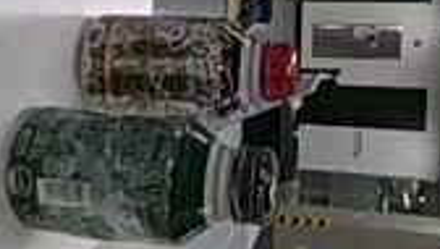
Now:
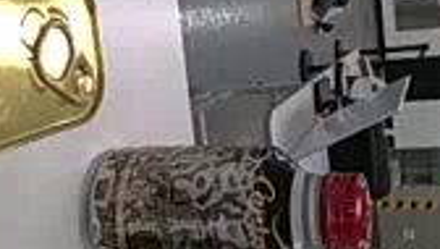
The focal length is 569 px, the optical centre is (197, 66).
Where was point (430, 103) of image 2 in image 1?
[335, 129]
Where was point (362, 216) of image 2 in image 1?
[290, 72]
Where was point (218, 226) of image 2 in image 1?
[186, 63]
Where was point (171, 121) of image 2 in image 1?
hidden
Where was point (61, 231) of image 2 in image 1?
[62, 59]
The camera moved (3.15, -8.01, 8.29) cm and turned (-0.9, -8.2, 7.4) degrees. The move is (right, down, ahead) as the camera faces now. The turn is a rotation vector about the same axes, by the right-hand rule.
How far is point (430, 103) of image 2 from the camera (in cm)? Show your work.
In image 1: (335, 129)
Lens distortion: small
With the camera's turn undone = (335, 129) rotated by (0.9, 8.2, -7.4) degrees = (431, 98)
Disparity in y = 98 − 103 = -5 px, too small to triangulate
Depth ≈ 841.5 cm
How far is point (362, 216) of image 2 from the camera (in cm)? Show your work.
In image 1: (290, 72)
Lens distortion: small
With the camera's turn undone = (290, 72) rotated by (0.9, 8.2, -7.4) degrees = (375, 45)
Disparity in y = 45 − 216 = -171 px
Pixels from centre = 45 − 66 = -21 px
Depth = (focal length × move down − pixels from centre × move ahead) / disparity = (569 × (-8.01) − (-21) × 8.29) / (-171) = (-4557.69 − (-174.09)) / (-171) = -4383.6 / (-171) = 25.6 cm
